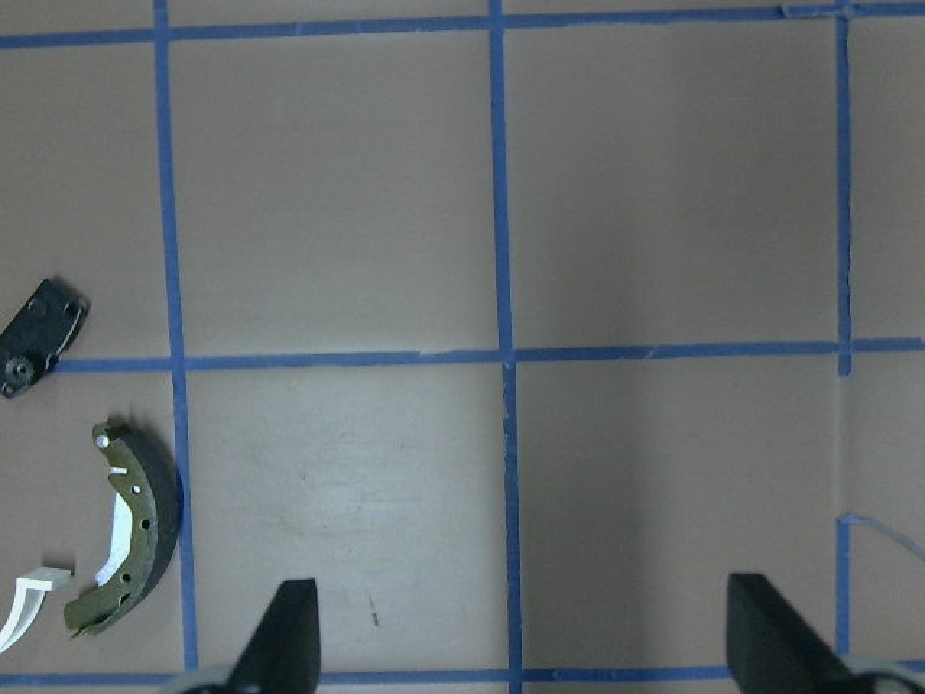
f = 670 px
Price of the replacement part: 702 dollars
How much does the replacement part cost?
The replacement part costs 702 dollars.
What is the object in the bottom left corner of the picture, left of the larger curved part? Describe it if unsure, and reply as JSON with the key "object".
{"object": "curved white piece with a flat end"}
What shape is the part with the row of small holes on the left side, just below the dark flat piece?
A curved crescent
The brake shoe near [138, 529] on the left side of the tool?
Yes
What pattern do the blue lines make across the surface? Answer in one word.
Grid
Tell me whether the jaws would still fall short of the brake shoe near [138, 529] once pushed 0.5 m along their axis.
No
